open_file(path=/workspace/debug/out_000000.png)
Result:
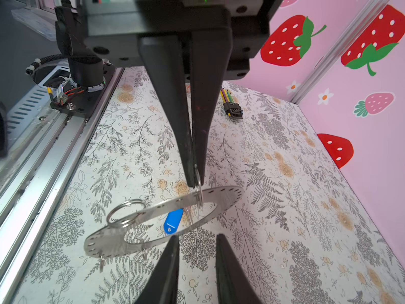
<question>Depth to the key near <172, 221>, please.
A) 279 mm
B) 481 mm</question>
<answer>A) 279 mm</answer>
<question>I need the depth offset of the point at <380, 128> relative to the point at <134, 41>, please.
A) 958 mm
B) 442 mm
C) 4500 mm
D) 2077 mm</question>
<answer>B) 442 mm</answer>
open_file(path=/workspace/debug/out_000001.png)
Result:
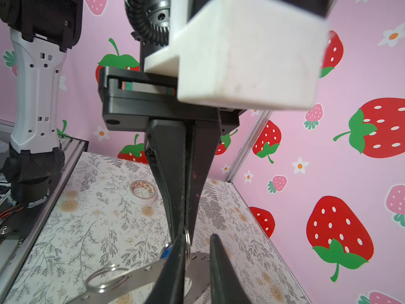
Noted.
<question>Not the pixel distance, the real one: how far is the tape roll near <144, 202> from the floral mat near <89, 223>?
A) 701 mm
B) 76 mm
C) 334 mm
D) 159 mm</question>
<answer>D) 159 mm</answer>
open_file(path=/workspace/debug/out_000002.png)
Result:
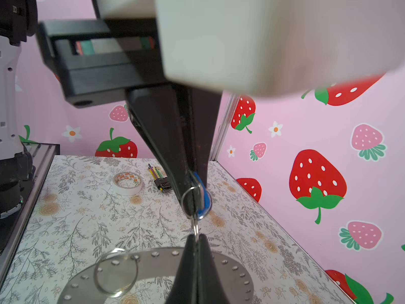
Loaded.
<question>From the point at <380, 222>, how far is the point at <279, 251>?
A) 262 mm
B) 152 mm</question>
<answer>A) 262 mm</answer>
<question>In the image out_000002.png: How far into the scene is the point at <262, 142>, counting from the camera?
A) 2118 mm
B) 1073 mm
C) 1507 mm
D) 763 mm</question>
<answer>D) 763 mm</answer>
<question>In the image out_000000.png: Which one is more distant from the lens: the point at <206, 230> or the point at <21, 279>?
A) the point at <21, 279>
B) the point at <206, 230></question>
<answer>B) the point at <206, 230></answer>
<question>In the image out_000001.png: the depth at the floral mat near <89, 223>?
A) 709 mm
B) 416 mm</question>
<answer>B) 416 mm</answer>
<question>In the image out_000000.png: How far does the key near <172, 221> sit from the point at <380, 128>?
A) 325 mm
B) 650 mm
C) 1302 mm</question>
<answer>B) 650 mm</answer>
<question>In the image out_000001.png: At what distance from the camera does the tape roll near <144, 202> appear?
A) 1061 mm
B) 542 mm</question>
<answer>B) 542 mm</answer>
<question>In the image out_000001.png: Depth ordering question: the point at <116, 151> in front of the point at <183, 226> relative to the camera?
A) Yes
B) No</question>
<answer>B) No</answer>
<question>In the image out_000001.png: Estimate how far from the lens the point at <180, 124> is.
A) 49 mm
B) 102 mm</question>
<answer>B) 102 mm</answer>
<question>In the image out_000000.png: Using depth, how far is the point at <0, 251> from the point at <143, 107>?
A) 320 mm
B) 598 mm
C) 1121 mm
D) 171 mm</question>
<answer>A) 320 mm</answer>
